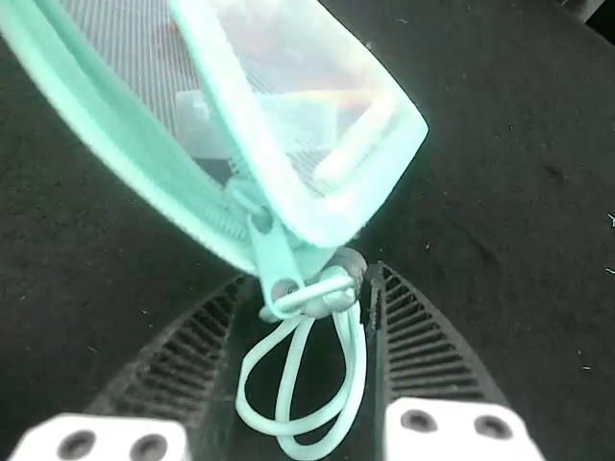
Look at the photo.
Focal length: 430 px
1. what is distance of the surface at (290, 419) to the camera
(Unit: cm) Leave out the unit.
16.7
2. What depth does the camera see the surface at (235, 355) at? (Unit: cm) Leave out the unit.
10.8
3. From where the camera sits, does the surface at (468, 136) lie nearer than the surface at (71, 377)? Return a boolean.
False
4. How far from the camera would you say the surface at (132, 343) is? (Unit: cm) Leave out the unit.
16.7
5. In this picture, how far from the camera is the surface at (437, 171)? (Unit: cm) Leave out the unit.
23.9
